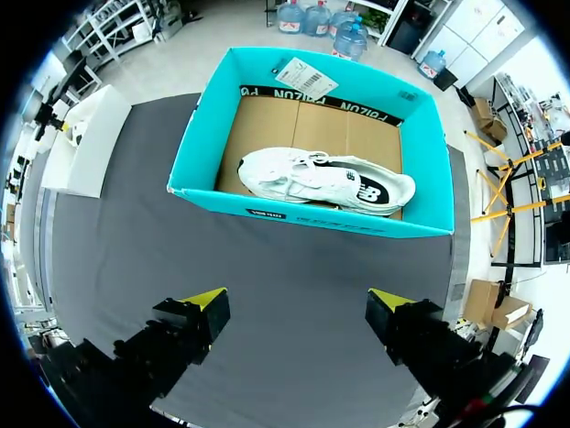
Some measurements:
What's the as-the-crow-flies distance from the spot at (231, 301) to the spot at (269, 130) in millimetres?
354
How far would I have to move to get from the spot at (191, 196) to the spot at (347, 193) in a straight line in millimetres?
212
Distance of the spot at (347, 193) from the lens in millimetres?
262
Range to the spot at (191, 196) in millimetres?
228
